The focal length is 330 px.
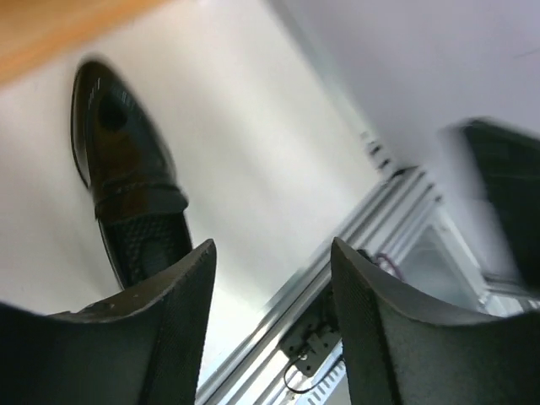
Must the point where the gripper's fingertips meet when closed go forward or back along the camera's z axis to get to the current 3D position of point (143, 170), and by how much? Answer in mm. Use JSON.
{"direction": "forward", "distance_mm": 189}

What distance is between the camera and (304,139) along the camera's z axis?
20.16 inches

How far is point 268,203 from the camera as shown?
0.473 m

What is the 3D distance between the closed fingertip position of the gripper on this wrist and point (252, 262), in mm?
311

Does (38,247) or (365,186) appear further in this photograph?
(365,186)

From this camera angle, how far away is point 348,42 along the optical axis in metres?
0.549

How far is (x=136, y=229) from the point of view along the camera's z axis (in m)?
0.312

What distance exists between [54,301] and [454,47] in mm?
586

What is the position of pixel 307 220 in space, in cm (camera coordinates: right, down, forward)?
(4.9, 2.5, 49.9)

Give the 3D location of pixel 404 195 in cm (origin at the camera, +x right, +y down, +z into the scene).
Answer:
(23.4, -1.6, 59.5)

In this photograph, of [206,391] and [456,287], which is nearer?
[206,391]

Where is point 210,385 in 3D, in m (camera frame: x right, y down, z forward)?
(-0.080, 0.226, 0.408)

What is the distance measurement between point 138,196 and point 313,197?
10.62 inches

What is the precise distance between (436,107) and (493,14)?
14.7 centimetres

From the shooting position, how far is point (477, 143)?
15.0 centimetres

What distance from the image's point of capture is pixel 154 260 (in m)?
0.319

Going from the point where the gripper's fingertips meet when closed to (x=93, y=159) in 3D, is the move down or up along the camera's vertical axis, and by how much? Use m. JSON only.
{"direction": "up", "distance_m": 0.065}

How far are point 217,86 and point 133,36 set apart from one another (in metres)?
0.118

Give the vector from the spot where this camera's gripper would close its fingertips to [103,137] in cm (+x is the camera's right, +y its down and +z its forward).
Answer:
(-17.8, -8.9, 19.3)

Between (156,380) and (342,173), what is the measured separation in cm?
49.1

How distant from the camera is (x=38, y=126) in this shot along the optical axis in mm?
356

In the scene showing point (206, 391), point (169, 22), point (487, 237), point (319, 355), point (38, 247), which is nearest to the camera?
point (38, 247)

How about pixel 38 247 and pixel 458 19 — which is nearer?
pixel 38 247

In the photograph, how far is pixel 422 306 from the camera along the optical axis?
2.88 inches

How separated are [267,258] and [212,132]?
188mm

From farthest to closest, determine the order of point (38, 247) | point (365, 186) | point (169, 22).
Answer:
point (365, 186) > point (169, 22) > point (38, 247)

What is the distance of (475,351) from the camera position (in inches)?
1.80
